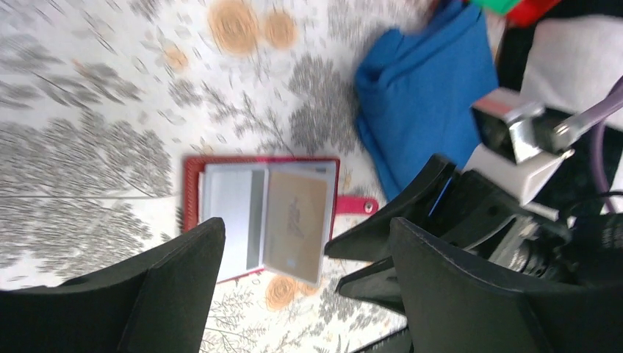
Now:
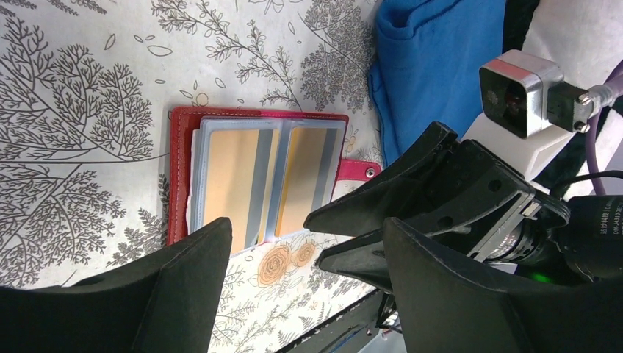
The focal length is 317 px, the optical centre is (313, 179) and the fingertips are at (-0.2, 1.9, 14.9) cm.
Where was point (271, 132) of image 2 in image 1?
[266, 173]
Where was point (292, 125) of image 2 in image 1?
[285, 168]
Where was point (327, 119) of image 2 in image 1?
[318, 162]
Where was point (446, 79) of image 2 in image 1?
[432, 121]
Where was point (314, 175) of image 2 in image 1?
[310, 210]
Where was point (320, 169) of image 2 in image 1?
[316, 205]
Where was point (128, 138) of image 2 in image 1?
[154, 180]
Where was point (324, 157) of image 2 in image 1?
[318, 194]
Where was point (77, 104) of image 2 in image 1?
[120, 158]
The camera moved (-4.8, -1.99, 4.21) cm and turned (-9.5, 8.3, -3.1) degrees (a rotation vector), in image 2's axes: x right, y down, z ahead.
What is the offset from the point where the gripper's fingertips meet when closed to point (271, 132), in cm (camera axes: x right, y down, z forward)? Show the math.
In image 1: (266, 173)
Lens distortion: small
Without the rotation = (266, 173) rotated by (9.5, -8.3, 3.1) degrees = (218, 115)
Disparity in x = 218 − 271 = -53 px
Pixels from centre = 218 − 313 = -95 px
Depth = (focal length × move right − pixels from centre × move ahead) / disparity = (317 × (-4.8) − (-95) × 4.21) / (-53) = (-1521.6 − (-399.95)) / (-53) = -1121.65 / (-53) = 21.2 cm
Right of the camera = (x − centre x) × depth / focal length = (271 − 313) × 21.2 / 317 = -2.8 cm
Down from the camera = (y − centre y) × depth / focal length = (132 − 179) × 21.2 / 317 = -3.1 cm
Offset = (right, down, depth) − fingertips = (-2.8, -3.1, 21.2) − (-0.2, 1.9, 14.9) = (-2.6, -5.0, 6.3) cm
Would closing now pinch that exact spot? no
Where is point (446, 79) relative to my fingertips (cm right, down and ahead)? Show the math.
In image 1: (432, 121)
Lens distortion: small
Without the rotation = (432, 121) rotated by (9.5, -8.3, 3.1) degrees = (390, 74)
Disparity in x = 390 − 446 = -56 px
Pixels from centre = 390 − 313 = 77 px
Depth = (focal length × move right − pixels from centre × move ahead) / disparity = (317 × (-4.8) − 77 × 4.21) / (-56) = (-1521.6 − 324.17) / (-56) = -1845.77 / (-56) = 33.0 cm
Right of the camera ≈ 14.0 cm
Down from the camera ≈ -10.5 cm
Offset = (right, down, depth) − fingertips = (14.0, -10.5, 33.0) − (-0.2, 1.9, 14.9) = (14.2, -12.4, 18.1) cm
Would closing now pinch that exact spot? no
